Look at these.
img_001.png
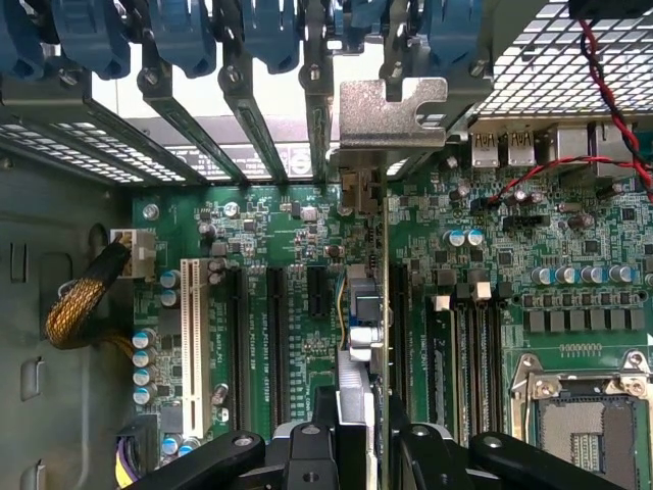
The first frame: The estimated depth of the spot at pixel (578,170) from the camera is 19.1 centimeters.
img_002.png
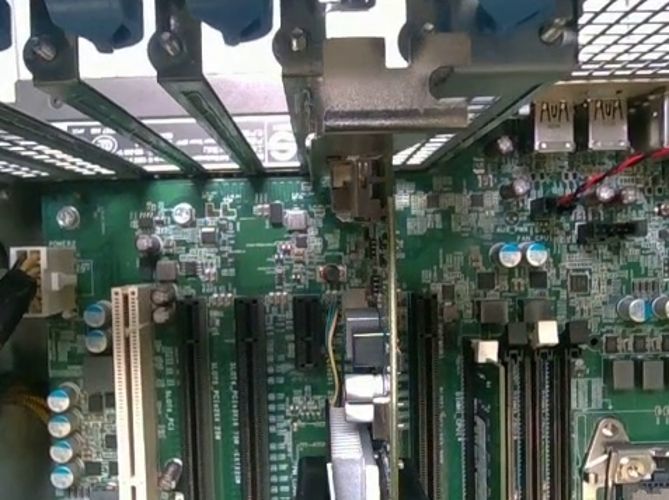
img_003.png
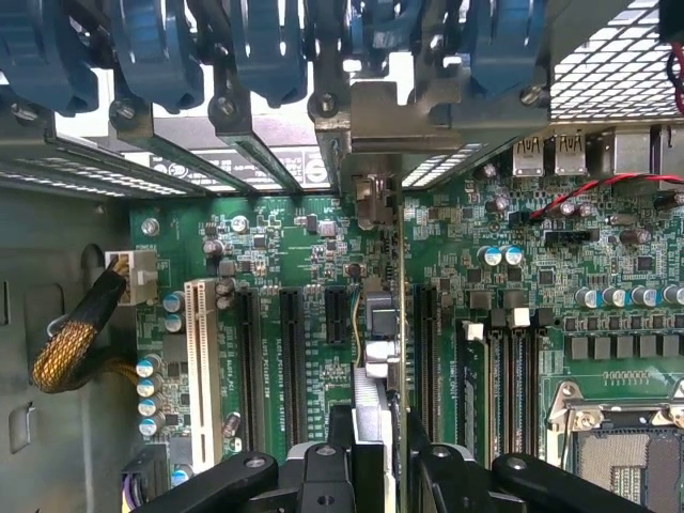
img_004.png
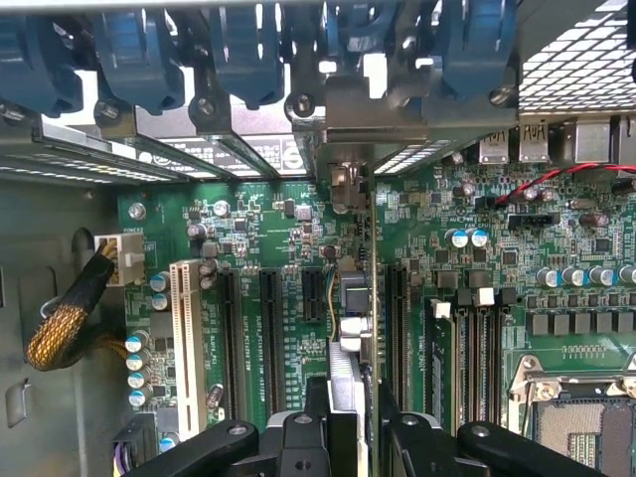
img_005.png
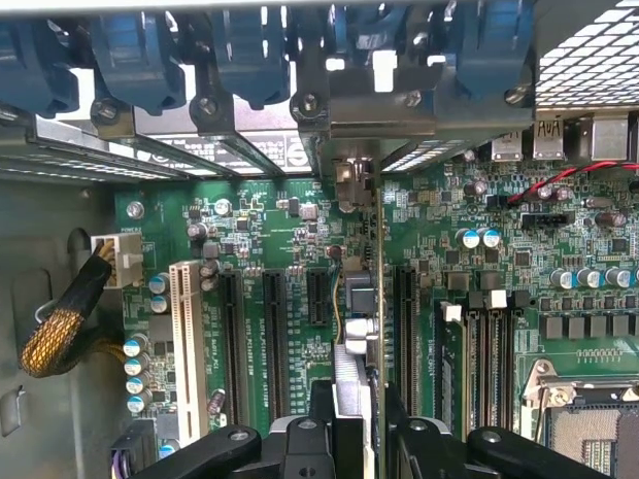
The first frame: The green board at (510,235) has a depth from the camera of 20.9 centimeters.
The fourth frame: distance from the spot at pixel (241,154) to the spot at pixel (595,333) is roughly 19.4 centimeters
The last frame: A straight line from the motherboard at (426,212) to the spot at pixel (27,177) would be 15.9 centimeters long.
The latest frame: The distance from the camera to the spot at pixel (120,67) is 6.8 centimeters.
